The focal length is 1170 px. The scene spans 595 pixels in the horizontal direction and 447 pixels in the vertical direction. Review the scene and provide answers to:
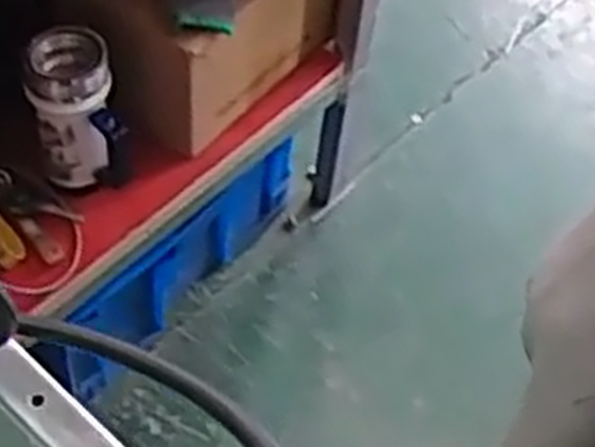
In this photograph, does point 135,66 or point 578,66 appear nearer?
point 135,66

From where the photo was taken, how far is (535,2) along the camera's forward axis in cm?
173.1

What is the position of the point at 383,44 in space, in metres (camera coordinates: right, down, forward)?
(0.114, -0.240, 1.593)

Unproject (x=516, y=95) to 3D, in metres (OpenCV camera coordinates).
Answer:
(0.302, -0.176, 1.658)

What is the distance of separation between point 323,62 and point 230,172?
16.9 cm

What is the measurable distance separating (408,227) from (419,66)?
0.251m

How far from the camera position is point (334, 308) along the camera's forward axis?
141.8cm

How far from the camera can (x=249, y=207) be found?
141.5cm

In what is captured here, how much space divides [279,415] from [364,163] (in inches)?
15.21

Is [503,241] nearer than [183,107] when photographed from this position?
No

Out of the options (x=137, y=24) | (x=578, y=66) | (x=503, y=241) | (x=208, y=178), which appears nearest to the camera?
(x=137, y=24)

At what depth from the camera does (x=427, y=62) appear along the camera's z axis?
1622mm

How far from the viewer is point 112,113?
1.100 m

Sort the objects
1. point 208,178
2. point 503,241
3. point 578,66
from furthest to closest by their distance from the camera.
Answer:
point 578,66
point 503,241
point 208,178

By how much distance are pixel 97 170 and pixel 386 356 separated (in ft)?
1.420

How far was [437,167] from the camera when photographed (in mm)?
1569

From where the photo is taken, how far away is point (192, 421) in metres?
1.308

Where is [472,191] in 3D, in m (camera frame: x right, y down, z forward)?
(0.228, -0.042, 1.561)

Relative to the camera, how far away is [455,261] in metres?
1.473

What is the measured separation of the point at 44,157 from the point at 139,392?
308 mm

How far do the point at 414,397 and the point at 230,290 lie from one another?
0.253m

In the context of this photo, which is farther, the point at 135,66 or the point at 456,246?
the point at 456,246

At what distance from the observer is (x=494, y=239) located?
151.6 cm
